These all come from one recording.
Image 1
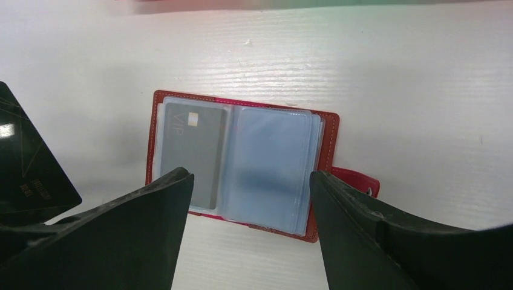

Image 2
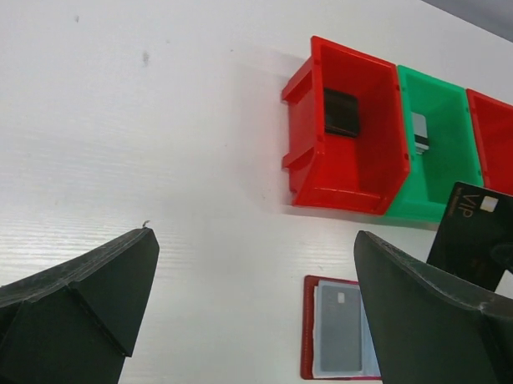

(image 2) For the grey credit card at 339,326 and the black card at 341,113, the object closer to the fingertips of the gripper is the grey credit card.
